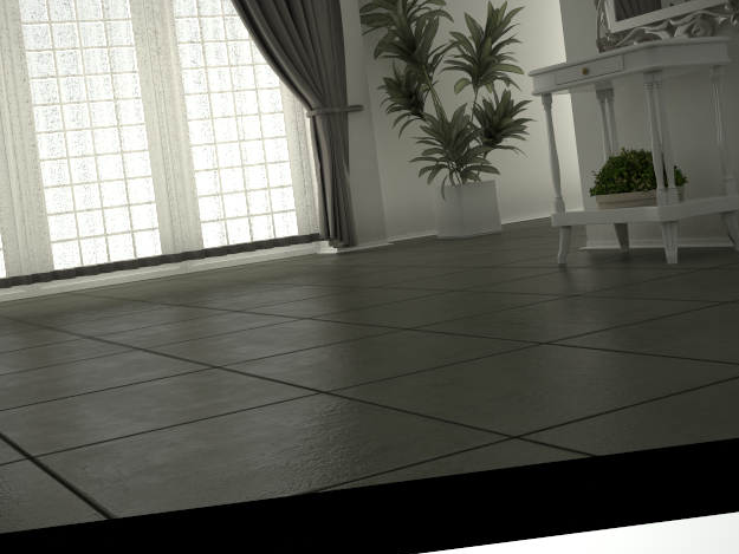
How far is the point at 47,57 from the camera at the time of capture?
592 cm

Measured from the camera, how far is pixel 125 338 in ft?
11.6

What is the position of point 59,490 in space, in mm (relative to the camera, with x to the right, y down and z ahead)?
(-486, 336, 1621)

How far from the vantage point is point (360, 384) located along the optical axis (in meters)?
2.23

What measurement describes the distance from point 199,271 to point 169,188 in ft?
2.30

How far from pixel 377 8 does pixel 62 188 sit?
281 cm

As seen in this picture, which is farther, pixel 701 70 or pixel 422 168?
pixel 422 168

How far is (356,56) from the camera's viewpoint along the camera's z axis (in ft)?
23.3

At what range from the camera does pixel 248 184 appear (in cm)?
657

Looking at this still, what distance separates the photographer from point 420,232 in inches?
304

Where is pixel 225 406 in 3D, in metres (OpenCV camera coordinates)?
(-0.30, 0.27, 2.15)

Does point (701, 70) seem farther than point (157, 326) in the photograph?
Yes

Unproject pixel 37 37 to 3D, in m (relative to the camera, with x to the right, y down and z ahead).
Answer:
(-1.93, -1.40, 5.90)

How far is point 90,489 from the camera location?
5.27ft

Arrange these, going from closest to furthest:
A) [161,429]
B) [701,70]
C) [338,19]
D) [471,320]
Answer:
[161,429], [471,320], [701,70], [338,19]

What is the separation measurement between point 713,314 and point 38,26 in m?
4.56

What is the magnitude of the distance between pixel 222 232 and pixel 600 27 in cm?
280

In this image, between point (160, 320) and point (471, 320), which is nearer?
point (471, 320)

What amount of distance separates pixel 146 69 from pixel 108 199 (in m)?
0.84

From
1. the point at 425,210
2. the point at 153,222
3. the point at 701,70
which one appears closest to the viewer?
the point at 701,70

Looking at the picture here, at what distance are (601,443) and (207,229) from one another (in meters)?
5.16

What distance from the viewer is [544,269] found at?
13.8ft

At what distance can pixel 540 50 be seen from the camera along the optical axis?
27.2ft
